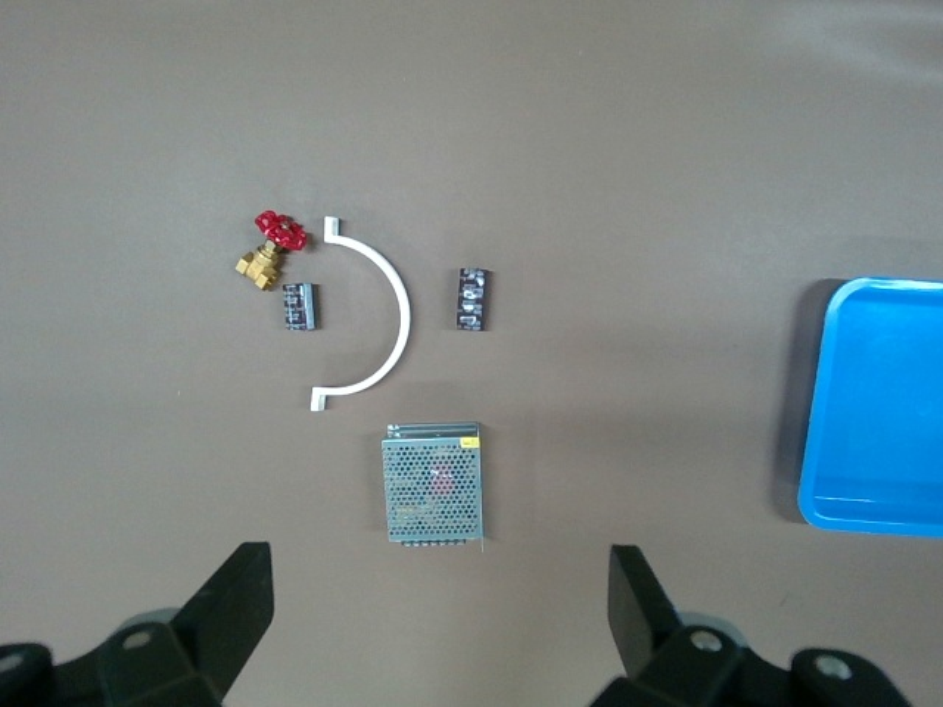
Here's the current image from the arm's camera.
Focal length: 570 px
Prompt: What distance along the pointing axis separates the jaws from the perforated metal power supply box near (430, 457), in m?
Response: Roughly 0.409 m.

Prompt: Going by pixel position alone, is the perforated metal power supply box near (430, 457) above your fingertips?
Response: Yes.

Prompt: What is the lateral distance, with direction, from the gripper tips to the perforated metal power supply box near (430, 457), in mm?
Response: Probably 36 mm to the left.

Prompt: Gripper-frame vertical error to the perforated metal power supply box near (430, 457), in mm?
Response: It's 73 mm down in the gripper's frame.

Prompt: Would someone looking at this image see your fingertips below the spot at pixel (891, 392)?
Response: Yes.

